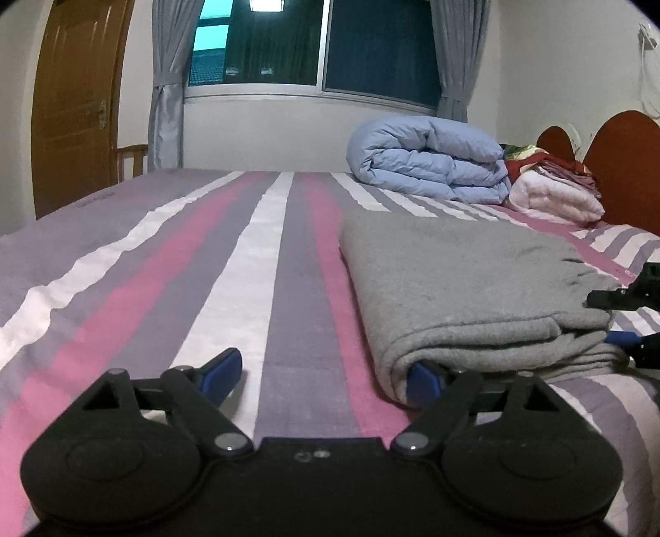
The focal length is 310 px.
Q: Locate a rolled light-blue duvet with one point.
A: (x=429, y=161)
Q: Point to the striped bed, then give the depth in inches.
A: (x=231, y=264), 12.4 inches
